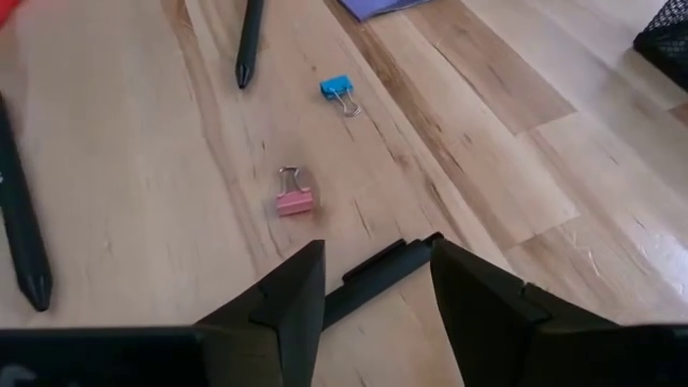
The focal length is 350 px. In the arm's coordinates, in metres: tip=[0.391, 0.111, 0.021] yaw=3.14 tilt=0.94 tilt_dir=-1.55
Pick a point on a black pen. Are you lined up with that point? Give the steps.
Black pen: at (376, 272)
Where the gripper would land if it went straight down: (381, 280)
Offset right in the picture ≈ -0.002 m
Offset up in the picture ≈ 0.003 m
Picture right, in the arm's axes = (cos(yaw), sin(yaw)) = (cos(3.14), sin(3.14)) = (-1.000, 0.002)
Picture up, in the arm's axes = (-sin(yaw), cos(yaw)) = (-0.002, -1.000)
Move = offset right × picture right + offset up × picture up = -0.002 × (-1.000, 0.002) + 0.003 × (-0.002, -1.000) = (0.002, -0.003) m
Goal = tip + move = (0.391, 0.111) + (0.002, -0.003) = (0.393, 0.108) m
Distance to move = √(0.002² + (-0.003)²) = 0.004 m
Lined up (within 0.02 m)? 0.004 < 0.02, so yes
